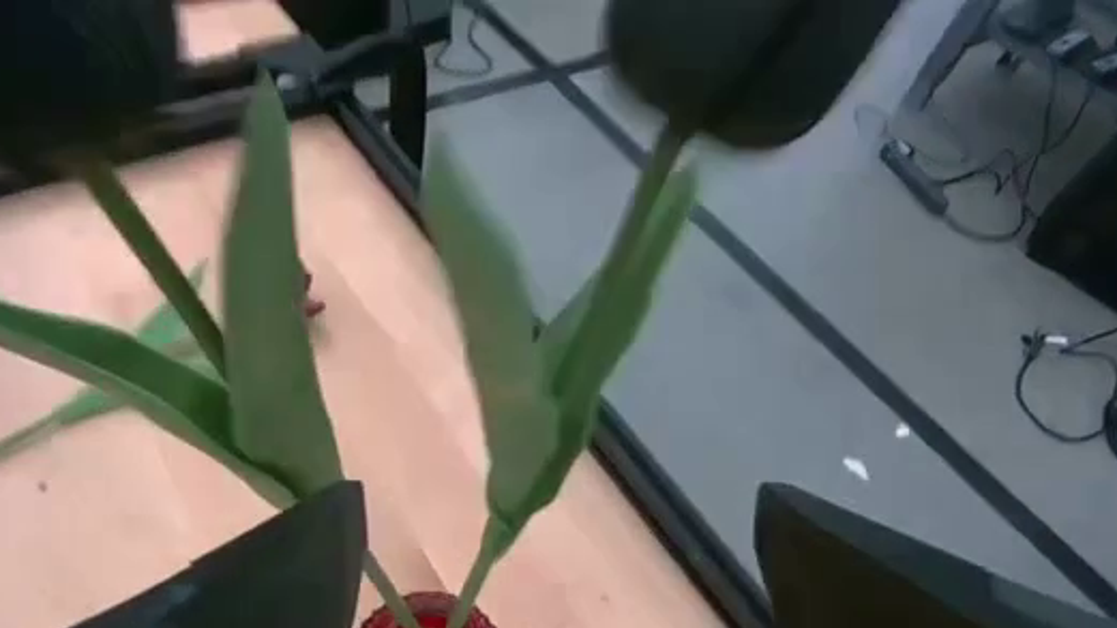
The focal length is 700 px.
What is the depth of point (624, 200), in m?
1.818
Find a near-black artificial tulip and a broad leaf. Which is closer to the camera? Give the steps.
Near-black artificial tulip: at (13, 82), depth ≈ 6.9 cm
Broad leaf: at (279, 419), depth ≈ 12.2 cm
Compare the depths: 6.9 < 12.2
Answer: near-black artificial tulip
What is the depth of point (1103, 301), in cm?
185.8
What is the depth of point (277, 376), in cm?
11.9
